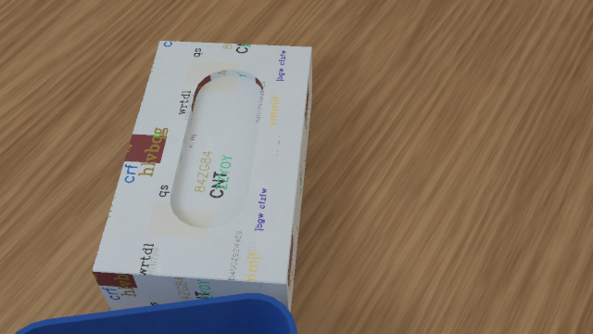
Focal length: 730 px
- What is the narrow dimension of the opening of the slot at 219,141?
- 3.7 centimeters.
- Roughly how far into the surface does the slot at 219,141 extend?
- 0.5 centimeters.
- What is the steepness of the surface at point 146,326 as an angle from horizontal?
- 90 deg.
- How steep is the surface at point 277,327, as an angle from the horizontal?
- 90 deg.
